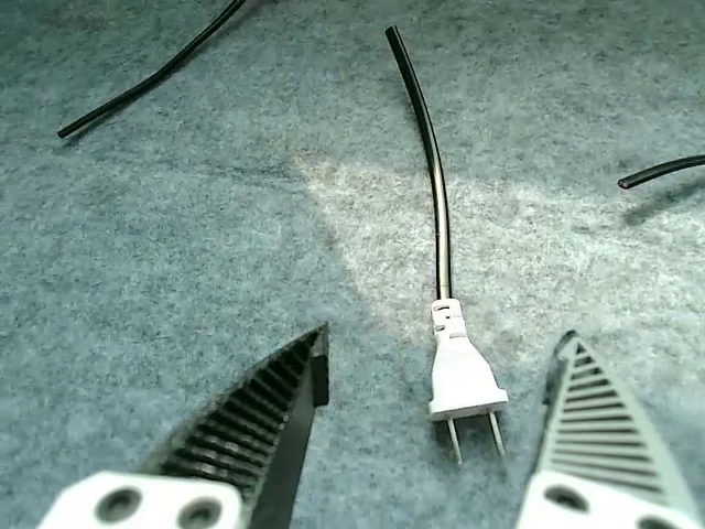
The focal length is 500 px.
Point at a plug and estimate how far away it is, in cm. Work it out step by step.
Position in the image: (466, 390)
Edge pixels: (432, 380), (495, 381)
Size in the image = √((495 − 432)² + (381 − 380)²) = 63 px
True size ≈ 1.9 cm
Depth = focal length × true size / size in the image = 500 × 1.9 / 63 = 15.1 cm
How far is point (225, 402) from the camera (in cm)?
9.7
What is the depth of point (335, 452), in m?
0.16
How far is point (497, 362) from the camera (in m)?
0.17
